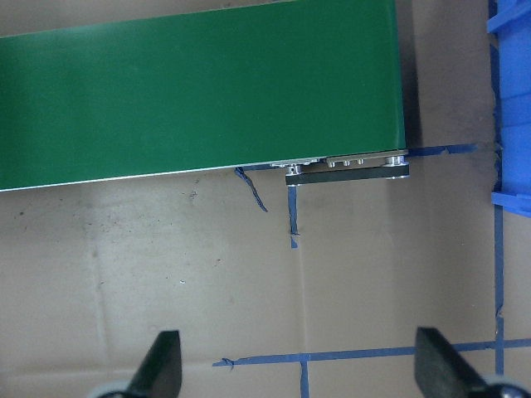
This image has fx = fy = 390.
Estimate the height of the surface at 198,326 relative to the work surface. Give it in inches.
about 0 in
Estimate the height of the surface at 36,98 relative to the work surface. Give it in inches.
about 3 in
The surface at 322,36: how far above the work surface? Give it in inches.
about 3 in
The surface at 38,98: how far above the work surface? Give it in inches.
about 3 in
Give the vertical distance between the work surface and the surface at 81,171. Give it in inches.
about 3 in
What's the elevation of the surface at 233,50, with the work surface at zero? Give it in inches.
about 3 in
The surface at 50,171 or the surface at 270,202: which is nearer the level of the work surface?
the surface at 270,202
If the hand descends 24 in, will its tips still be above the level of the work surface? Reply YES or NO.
NO
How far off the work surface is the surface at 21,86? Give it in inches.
about 3 in
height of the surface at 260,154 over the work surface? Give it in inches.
about 3 in
